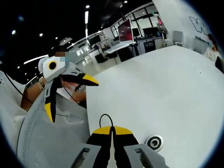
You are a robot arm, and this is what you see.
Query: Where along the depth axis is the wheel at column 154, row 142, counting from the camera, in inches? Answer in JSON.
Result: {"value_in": 4.1}
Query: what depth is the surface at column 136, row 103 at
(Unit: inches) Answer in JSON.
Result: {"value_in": 8.9}
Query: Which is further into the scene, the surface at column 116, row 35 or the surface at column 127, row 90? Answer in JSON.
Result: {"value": "surface at column 116, row 35"}
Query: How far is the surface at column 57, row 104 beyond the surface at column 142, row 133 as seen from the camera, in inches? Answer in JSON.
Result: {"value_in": 1.7}
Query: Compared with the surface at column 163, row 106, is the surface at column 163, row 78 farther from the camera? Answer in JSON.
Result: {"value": true}
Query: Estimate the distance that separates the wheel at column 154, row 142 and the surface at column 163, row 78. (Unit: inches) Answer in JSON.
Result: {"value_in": 10.3}
